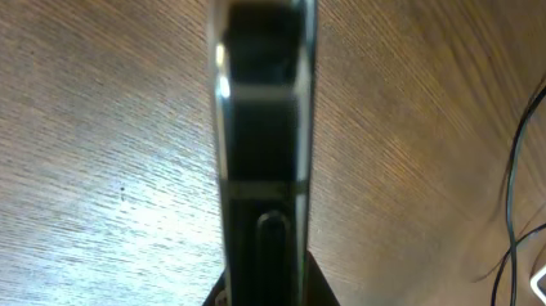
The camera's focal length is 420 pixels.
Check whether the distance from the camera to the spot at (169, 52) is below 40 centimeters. yes
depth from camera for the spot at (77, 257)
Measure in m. 0.206
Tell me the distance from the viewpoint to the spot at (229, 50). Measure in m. 0.048
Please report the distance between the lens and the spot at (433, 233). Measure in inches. 14.7
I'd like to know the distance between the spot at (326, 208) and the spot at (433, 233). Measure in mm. 147
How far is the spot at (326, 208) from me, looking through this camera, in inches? 11.0
